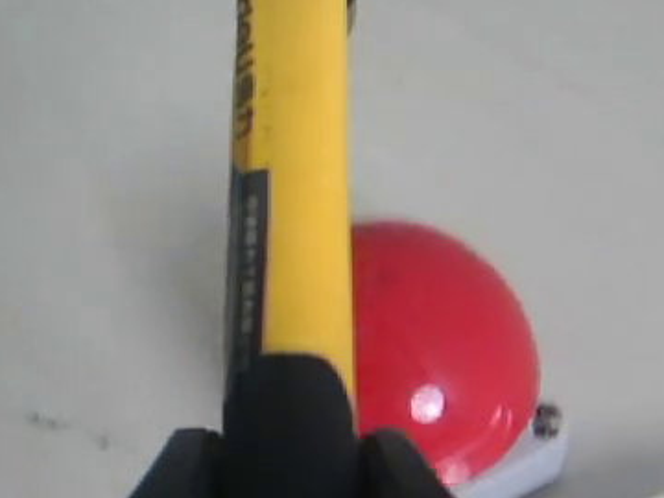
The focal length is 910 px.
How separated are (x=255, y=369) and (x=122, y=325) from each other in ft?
0.861

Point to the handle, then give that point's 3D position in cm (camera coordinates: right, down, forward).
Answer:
(292,113), at (-0.5, -1.7, 11.3)

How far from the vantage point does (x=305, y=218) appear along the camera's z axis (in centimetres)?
10.7

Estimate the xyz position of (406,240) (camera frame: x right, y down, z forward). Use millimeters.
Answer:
(22, -2, 270)

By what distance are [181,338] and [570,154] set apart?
0.175 meters

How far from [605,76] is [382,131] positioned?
0.099 m

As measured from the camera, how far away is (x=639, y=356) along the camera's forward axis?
1.054 ft

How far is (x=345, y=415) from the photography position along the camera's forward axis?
3.98 inches

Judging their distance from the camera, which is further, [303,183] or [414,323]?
[414,323]

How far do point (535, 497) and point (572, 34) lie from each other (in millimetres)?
221

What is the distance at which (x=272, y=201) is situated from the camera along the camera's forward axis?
0.108 metres

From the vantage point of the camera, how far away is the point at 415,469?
0.097 metres

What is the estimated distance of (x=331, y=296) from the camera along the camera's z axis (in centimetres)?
10.5

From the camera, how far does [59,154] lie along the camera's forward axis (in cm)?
41.4

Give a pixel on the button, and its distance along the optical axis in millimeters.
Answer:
(449, 345), 254 millimeters

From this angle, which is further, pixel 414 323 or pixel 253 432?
pixel 414 323

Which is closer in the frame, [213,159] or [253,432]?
[253,432]

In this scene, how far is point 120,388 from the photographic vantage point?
0.334 metres

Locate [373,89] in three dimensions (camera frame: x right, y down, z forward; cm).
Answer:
(1.9, -7.3, 41.5)
